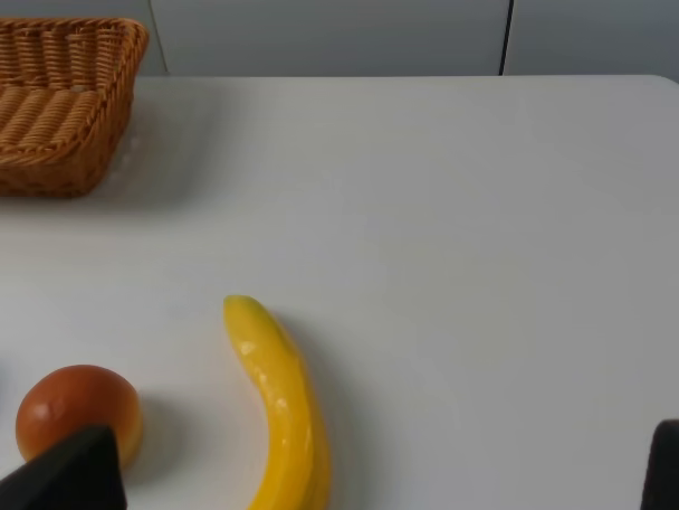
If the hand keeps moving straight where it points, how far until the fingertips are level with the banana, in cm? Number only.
16.8
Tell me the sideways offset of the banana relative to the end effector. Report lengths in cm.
left: 3.7
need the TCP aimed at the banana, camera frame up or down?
down
